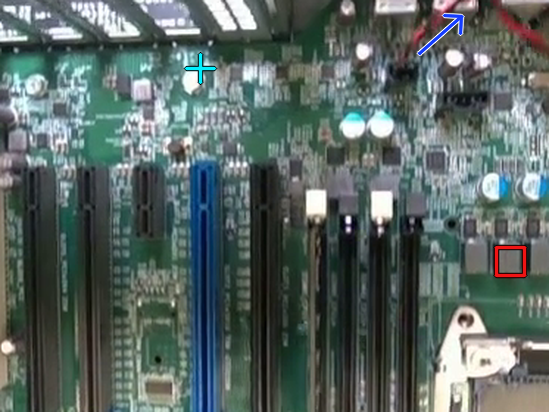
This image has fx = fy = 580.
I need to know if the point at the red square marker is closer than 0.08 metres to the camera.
nope

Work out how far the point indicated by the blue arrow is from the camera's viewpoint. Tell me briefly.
About 0.189 metres from the camera.

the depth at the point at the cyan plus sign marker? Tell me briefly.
Roughly 0.206 metres.

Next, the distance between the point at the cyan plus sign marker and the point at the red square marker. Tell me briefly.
Best guess: 0.124 metres.

